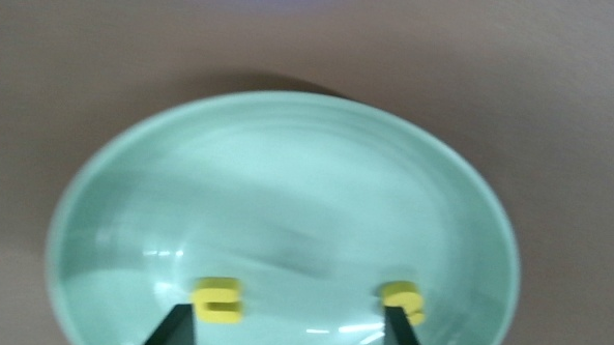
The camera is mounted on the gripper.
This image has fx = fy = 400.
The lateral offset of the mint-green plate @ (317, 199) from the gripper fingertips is 0.01 m to the right.
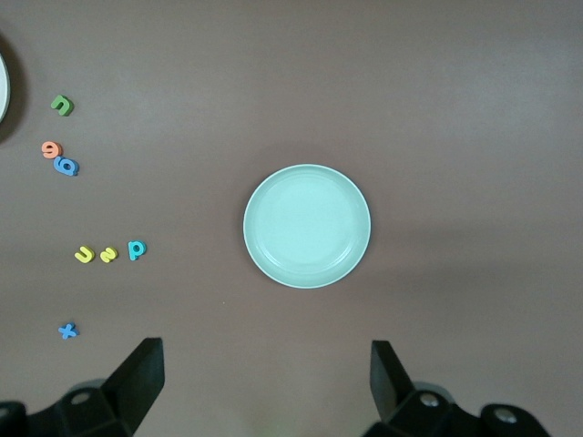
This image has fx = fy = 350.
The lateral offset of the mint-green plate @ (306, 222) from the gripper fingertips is 0.04 m to the right.
